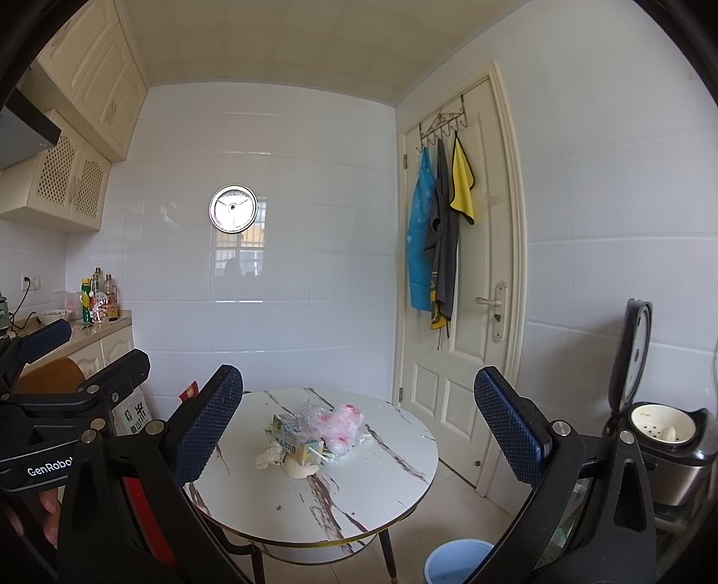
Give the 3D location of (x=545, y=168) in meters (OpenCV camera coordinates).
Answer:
(0.687, -0.440, 0.773)

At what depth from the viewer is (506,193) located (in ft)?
3.20

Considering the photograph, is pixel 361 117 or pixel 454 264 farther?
pixel 361 117

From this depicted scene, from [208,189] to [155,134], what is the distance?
1.960 ft

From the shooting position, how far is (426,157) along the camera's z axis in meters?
1.44

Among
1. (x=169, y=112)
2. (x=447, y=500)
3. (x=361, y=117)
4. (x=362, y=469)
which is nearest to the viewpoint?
(x=362, y=469)

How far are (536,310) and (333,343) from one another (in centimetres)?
122.5

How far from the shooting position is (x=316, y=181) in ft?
5.35

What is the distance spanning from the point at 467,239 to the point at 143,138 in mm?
2005

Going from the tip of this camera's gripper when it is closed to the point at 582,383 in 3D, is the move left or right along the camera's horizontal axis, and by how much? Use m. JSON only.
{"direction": "right", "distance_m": 0.744}

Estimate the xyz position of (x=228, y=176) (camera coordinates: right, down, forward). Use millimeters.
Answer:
(-758, -667, 1430)

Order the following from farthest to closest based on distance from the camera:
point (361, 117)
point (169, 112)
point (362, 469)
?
point (361, 117), point (169, 112), point (362, 469)

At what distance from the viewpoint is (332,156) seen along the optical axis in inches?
65.03

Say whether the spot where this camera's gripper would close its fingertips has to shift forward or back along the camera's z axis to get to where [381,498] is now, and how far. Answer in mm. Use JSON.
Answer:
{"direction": "forward", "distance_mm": 231}

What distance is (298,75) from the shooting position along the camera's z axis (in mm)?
1410

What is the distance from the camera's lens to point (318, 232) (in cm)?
165.9

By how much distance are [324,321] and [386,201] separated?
0.89 meters

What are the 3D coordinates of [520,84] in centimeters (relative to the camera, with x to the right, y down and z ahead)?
(68.3, -85.4, 77.3)

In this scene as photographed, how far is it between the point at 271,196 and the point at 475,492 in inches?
78.27

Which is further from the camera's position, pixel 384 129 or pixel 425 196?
pixel 384 129

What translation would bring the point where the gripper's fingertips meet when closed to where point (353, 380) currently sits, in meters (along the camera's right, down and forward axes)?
(-0.024, 0.581, 1.692)

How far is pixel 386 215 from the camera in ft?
5.95

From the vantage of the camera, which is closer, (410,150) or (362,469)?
(362,469)

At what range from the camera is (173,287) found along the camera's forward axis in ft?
4.45

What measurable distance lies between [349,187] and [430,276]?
0.79 m

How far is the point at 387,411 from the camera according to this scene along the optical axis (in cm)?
68.1

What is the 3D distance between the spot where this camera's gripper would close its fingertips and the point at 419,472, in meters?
0.43
